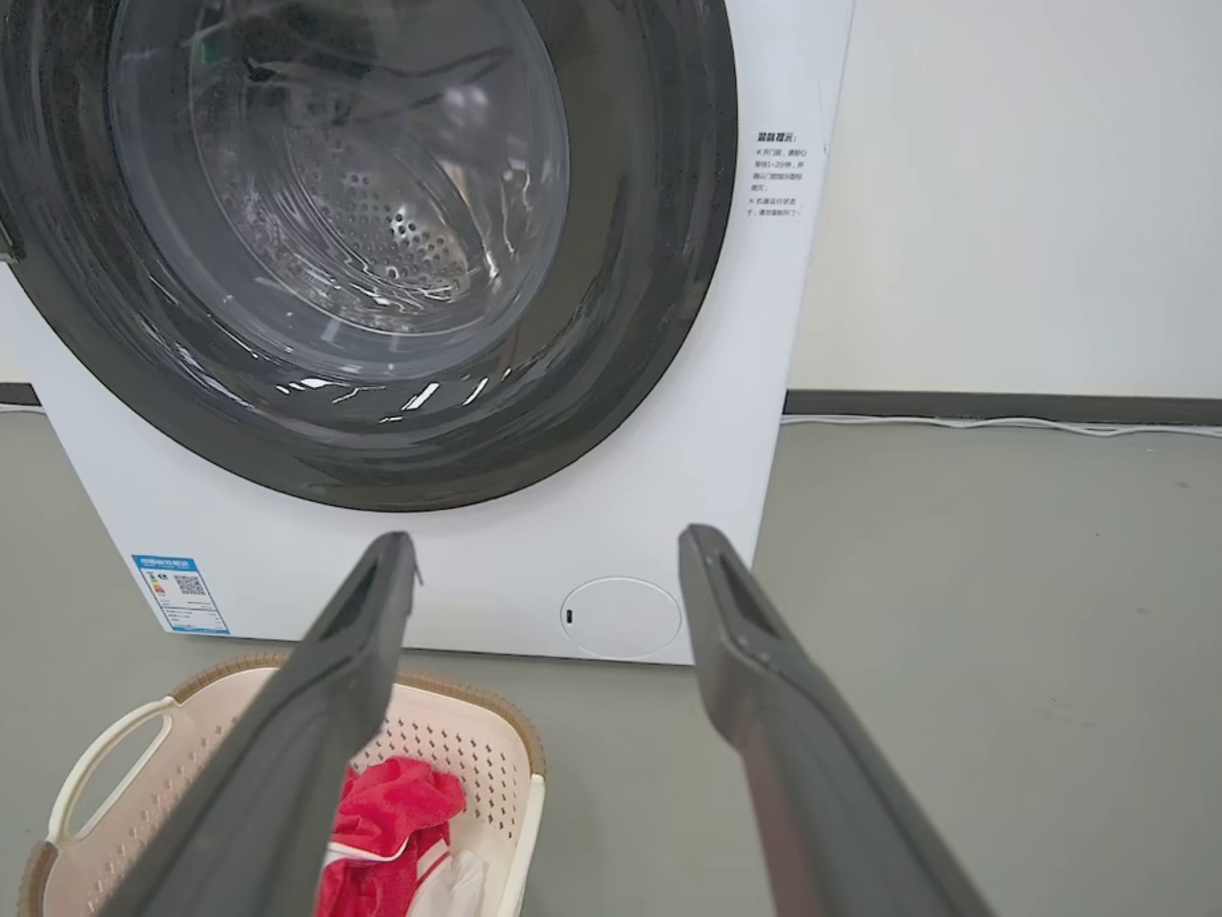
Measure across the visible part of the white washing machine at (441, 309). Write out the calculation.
Real size ≈ 56.8 cm
Edge pixels: (0, 309), (798, 309)
Size in the image = 798 - 0 = 798 px
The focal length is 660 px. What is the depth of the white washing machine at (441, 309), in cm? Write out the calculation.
Depth = focal length × real size / size in the image = 660 × 56.8 / 798 = 47.0 cm
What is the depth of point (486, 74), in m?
0.389
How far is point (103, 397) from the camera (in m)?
0.514
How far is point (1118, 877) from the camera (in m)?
0.448
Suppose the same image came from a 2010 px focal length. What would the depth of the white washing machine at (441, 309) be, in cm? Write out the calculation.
Depth = focal length × real size / size in the image = 2010 × 56.8 / 798 = 143.1 cm
